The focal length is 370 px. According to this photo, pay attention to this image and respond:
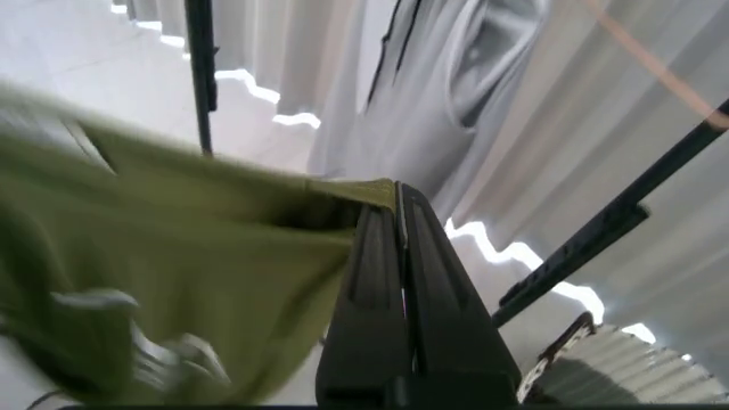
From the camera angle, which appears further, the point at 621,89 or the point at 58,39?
the point at 58,39

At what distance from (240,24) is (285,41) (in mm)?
261

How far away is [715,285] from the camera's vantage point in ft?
3.21

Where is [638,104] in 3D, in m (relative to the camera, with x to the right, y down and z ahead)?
(0.652, -0.237, 0.853)

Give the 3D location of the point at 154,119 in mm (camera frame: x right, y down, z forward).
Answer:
(-761, -317, 1348)

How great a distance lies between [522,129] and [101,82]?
152.0 centimetres

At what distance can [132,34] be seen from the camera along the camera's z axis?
162.8 centimetres

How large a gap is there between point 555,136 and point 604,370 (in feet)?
1.94

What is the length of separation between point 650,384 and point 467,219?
27.47 inches

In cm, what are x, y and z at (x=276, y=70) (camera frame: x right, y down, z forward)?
(-33.9, -54.0, 146.9)

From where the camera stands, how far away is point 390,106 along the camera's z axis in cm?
46.1

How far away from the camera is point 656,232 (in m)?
1.00

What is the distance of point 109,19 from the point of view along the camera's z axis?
1.66m

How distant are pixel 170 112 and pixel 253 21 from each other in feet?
1.54

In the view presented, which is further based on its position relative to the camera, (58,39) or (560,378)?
(58,39)

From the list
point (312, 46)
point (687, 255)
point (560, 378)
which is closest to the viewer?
point (560, 378)

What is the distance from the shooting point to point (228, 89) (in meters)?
1.55

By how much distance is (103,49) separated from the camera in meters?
1.52

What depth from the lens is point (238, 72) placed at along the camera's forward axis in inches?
62.53

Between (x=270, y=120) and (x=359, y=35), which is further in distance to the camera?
(x=270, y=120)

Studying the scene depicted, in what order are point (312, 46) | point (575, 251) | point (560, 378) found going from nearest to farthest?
1. point (575, 251)
2. point (560, 378)
3. point (312, 46)

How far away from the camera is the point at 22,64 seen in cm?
135.3

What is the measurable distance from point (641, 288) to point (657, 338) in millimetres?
204
